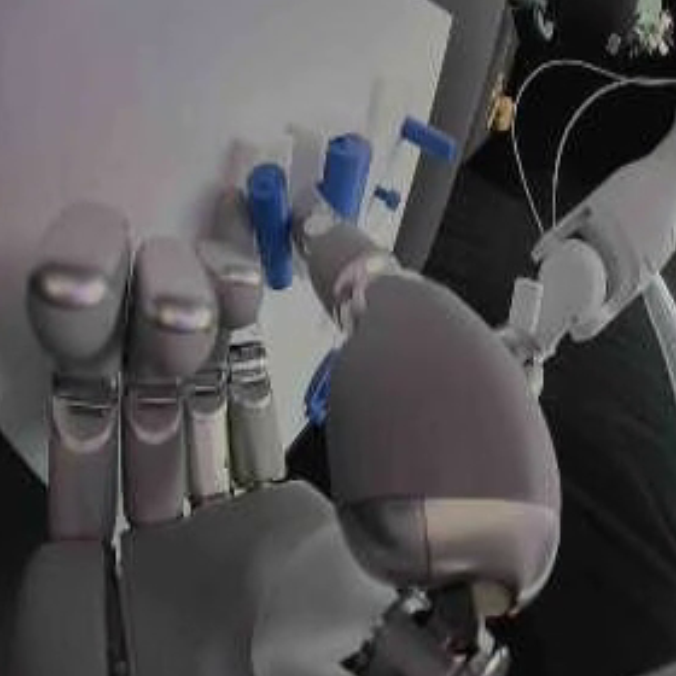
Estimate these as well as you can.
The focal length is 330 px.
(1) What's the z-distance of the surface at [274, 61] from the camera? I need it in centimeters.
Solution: Around 10.3 centimeters.
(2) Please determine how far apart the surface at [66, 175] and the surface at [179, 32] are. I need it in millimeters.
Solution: Around 46 millimeters.
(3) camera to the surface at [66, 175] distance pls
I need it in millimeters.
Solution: Around 60 millimeters.
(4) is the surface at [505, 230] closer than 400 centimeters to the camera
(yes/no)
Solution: Yes.
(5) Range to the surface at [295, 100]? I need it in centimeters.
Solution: Around 12.3 centimeters.
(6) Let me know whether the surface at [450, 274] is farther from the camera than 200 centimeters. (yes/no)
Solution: No.
